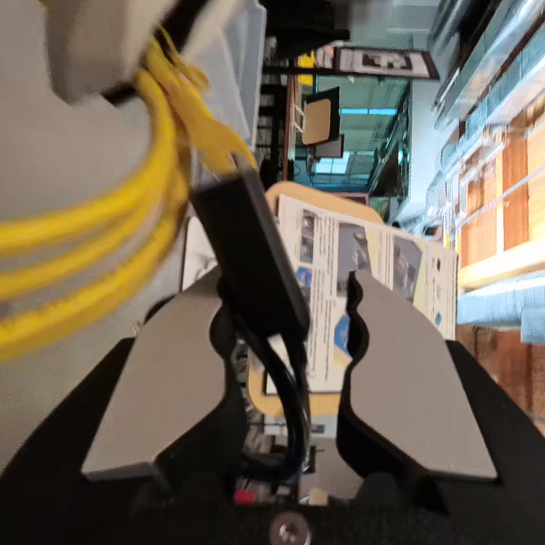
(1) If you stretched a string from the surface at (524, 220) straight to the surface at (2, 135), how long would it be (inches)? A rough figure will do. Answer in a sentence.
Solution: Going straight from the surface at (524, 220) to the surface at (2, 135) covers 193 inches.
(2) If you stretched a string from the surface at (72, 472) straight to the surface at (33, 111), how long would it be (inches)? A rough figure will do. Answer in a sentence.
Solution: Going straight from the surface at (72, 472) to the surface at (33, 111) covers 10 inches.
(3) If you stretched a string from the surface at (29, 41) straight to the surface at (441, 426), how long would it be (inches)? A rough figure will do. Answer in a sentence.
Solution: Going straight from the surface at (29, 41) to the surface at (441, 426) covers 12 inches.
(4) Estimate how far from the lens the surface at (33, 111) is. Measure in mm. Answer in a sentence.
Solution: The surface at (33, 111) has a depth from the camera of 238 millimetres.
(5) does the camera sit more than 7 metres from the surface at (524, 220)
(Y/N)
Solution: N
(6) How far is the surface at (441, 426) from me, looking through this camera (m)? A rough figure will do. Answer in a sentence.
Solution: The surface at (441, 426) lies at roughly 0.06 metres from the camera.
